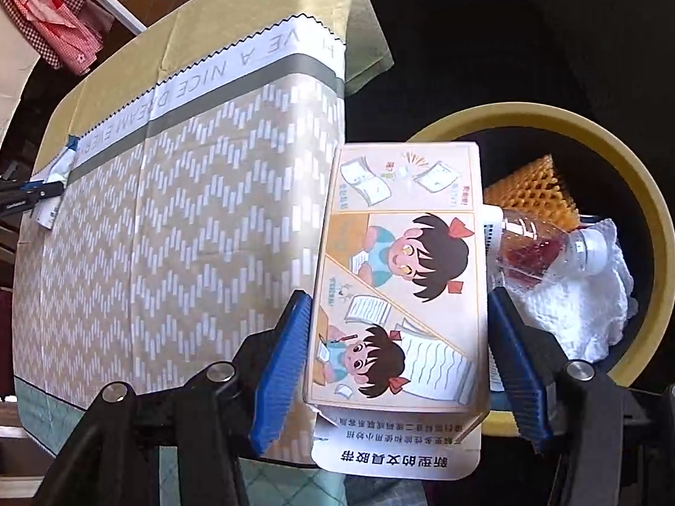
Operator: Determine whether the cartoon-printed cardboard box is narrower than 3 inches. (yes/no)
Robot: Yes
Operator: Let me check the distance from the bottle near 530,249 to the cartoon-printed cardboard box near 398,352. (in inches)
Robot: 5.5 inches
